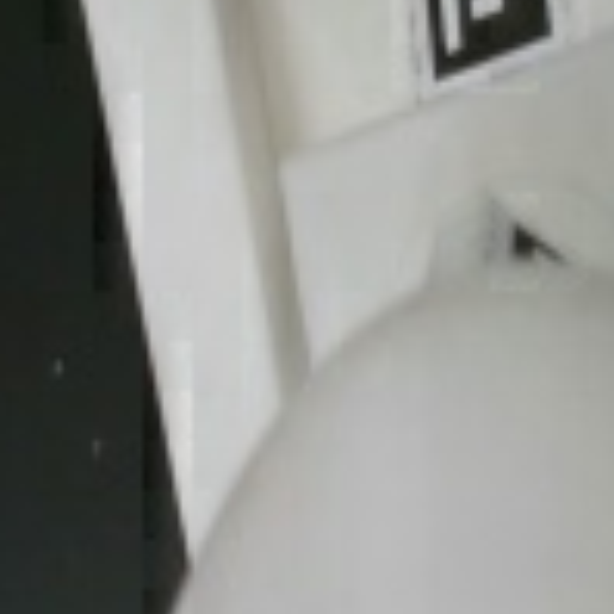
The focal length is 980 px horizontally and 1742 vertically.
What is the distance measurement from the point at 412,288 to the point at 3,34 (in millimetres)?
106

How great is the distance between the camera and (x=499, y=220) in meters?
0.122

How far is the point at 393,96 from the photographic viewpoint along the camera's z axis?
17.3 cm

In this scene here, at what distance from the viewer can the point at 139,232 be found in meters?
0.169

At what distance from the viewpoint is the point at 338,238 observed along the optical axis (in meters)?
0.129

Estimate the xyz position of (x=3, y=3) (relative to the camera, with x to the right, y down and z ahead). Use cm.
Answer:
(-5.8, -3.3, 20.0)

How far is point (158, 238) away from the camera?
0.553 ft

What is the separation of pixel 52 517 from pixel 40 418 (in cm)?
1.3

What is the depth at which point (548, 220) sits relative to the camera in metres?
0.121

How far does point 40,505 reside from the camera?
218mm

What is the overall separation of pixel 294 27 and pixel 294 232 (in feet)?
0.178

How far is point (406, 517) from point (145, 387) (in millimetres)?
142

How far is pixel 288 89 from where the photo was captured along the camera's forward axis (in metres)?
0.180

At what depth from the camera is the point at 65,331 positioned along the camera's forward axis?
0.210 meters

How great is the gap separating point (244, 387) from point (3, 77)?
0.218 feet

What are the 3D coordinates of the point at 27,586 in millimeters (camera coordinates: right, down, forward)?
(-59, 33, 222)

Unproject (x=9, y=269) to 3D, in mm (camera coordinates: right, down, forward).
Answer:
(-59, -4, 209)
